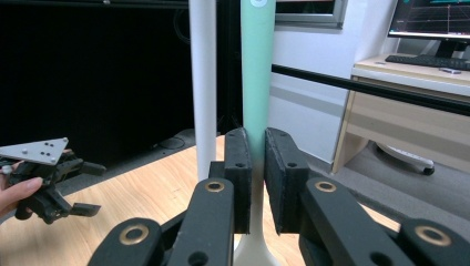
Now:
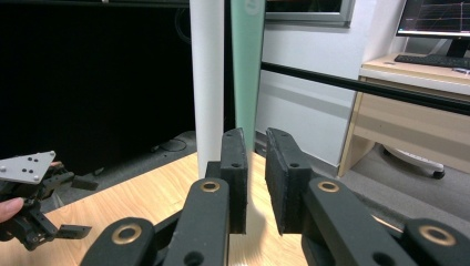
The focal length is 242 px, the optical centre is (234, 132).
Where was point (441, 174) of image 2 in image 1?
[431, 171]
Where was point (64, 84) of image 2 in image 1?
[66, 83]
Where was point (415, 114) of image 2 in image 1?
[404, 112]
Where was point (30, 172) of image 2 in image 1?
[47, 155]
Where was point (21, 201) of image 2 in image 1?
[40, 180]
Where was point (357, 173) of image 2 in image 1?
[350, 170]
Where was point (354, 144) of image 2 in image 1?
[347, 142]
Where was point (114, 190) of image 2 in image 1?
[118, 179]
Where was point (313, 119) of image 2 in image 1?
[307, 117]
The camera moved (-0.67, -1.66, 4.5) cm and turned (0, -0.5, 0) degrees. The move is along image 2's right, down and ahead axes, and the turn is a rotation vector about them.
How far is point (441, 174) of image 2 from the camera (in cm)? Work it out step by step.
Same point in image 1: (431, 171)
Lens distortion: small
Without the rotation = (431, 171) rotated by (0, 0.5, 0) degrees = (435, 171)
Disparity in x = 435 − 441 = -6 px, too small to triangulate
Estimated depth ≈ 155.5 cm
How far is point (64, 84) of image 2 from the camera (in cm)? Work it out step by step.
Same point in image 1: (66, 83)
Lens distortion: small
Without the rotation = (66, 83) rotated by (0, 0.5, 0) degrees = (69, 83)
Disparity in x = 69 − 64 = 5 px, too small to triangulate
Estimated depth ≈ 127.3 cm
